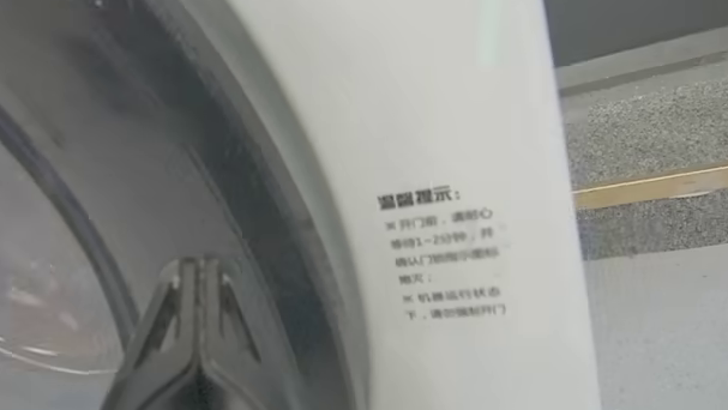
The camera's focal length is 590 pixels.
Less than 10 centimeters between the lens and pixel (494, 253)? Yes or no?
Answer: no
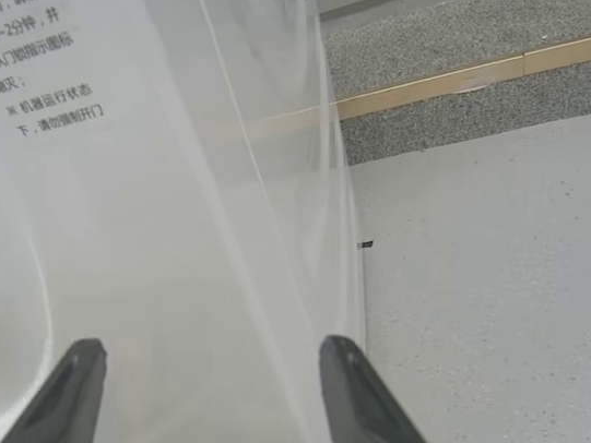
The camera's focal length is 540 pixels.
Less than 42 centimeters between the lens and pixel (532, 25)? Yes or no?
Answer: no
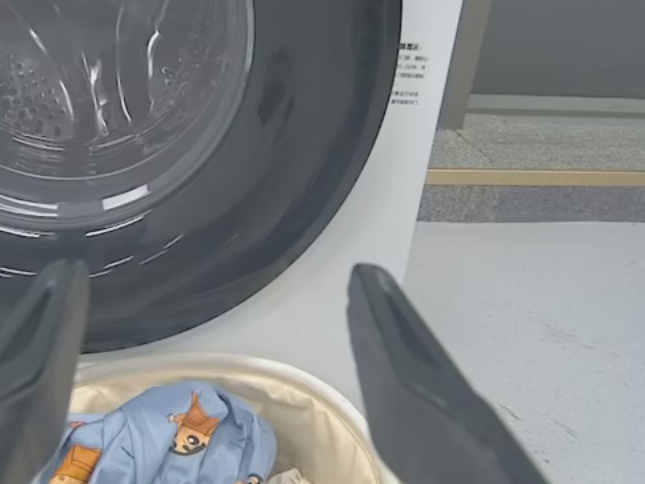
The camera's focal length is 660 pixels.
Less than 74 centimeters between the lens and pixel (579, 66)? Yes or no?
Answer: no
